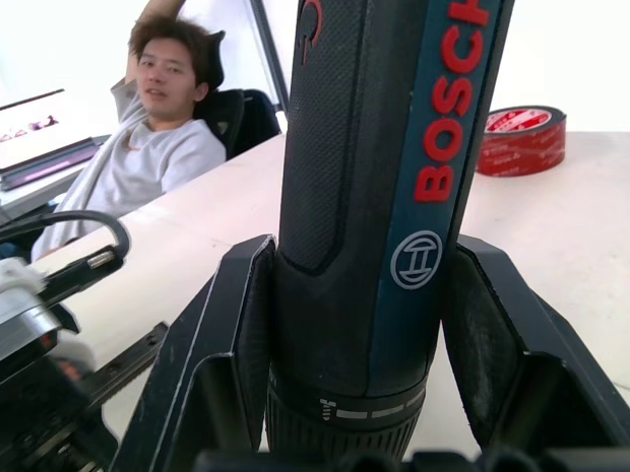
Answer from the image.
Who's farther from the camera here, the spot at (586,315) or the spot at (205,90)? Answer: spot at (205,90)
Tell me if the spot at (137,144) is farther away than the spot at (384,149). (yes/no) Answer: Yes.
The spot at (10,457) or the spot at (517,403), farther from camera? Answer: spot at (10,457)
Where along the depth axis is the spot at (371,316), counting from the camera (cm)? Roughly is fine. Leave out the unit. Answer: 7
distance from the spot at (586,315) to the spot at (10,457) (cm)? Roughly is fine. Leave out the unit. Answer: 32
